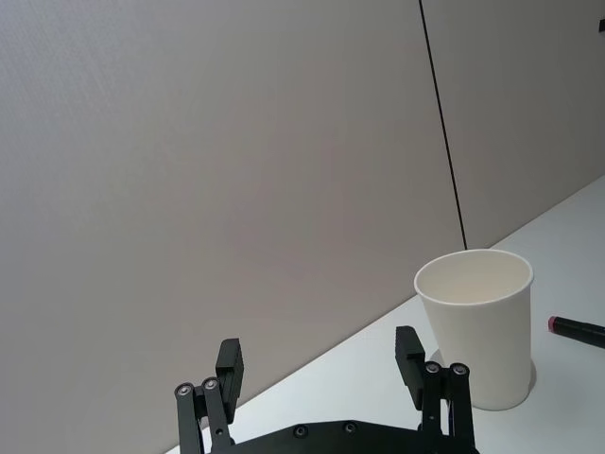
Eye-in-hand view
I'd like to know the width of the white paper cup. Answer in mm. 70 mm.
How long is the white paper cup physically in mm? 128 mm.
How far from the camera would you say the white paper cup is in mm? 330 mm.
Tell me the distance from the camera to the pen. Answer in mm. 327 mm.
